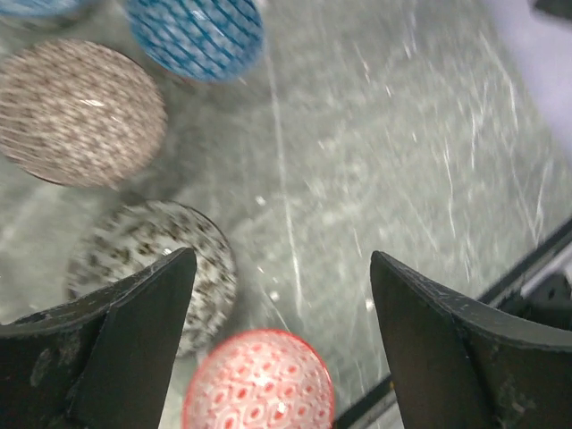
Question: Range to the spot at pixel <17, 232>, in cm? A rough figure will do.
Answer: 28 centimetres

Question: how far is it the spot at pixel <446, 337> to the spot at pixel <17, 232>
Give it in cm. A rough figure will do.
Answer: 32 centimetres

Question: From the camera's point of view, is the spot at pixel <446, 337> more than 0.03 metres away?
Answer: Yes

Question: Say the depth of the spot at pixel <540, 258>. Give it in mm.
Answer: 471 millimetres

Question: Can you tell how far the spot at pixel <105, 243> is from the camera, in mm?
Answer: 262 millimetres

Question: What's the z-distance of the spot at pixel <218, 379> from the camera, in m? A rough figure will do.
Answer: 0.24 metres

